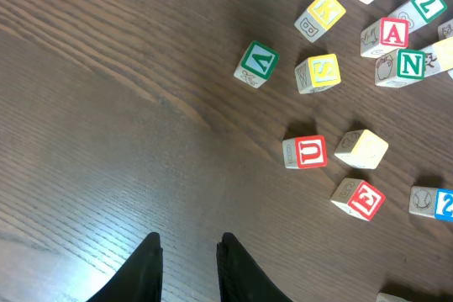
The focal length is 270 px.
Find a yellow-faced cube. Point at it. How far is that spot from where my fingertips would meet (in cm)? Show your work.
Where the fingertips would meet: at (184, 248), depth: about 9.5 cm
Yellow-faced cube: at (362, 148), depth: about 26.5 cm
Ahead = object depth - fingertip depth = 26.5 - 9.5 = 17.0 cm
Right of the fingertips: about 17.2 cm
Down from the fingertips: about -3.7 cm
Straight-line distance = sqrt(ahead^2 + right^2 + down^2) = sqrt(17.0^2 + 17.2^2 + (-3.7)^2) = 24.5 cm
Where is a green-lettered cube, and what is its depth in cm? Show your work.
Position in the image: (259, 60)
Edge pixels: (242, 57), (271, 73)
Span in pixels = sqrt((271 - 242)^2 + (73 - 57)^2) = 33 px
Real span: about 3.2 cm
Distance from the camera = focal length * real span / span in pixels = 270 * 3.2 / 33 = 26.2 cm
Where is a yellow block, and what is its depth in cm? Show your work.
Position in the image: (323, 64)
Edge pixels: (321, 56), (327, 85)
Span in pixels = sqrt((327 - 321)^2 + (85 - 56)^2) = 30 px
Real span: about 2.9 cm
Distance from the camera = focal length * real span / span in pixels = 270 * 2.9 / 30 = 26.1 cm
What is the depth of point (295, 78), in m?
0.296
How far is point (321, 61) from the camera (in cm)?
26.6
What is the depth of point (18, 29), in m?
0.283
